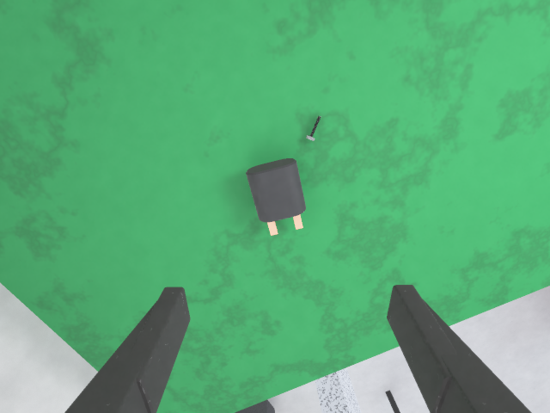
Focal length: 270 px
Q: How much distance separates the camera from the surface at (x=87, y=38) (millimetres)? Number only.
A: 186
Q: So how far away from us is the surface at (x=361, y=5) in this picture (millimetres)? Number only.
A: 189
Q: Which is closer to the camera if you compare the surface at (x=169, y=56) and the surface at (x=84, y=322)?
A: surface at (x=169, y=56)
Q: Give me the range from the camera to the charger at (x=277, y=192). Use millimetres. Number only.
A: 208
Q: Please estimate how far the charger at (x=277, y=192) lies from the bolt at (x=314, y=129). Use millimetres. Number only.
A: 57
Q: What's the depth of the surface at (x=528, y=185) in this frame (millimetres)? Number only.
A: 248
Q: Roughly how far is the surface at (x=361, y=5) from the surface at (x=169, y=56) in the actual scene (millimetres)? Number only.
A: 138
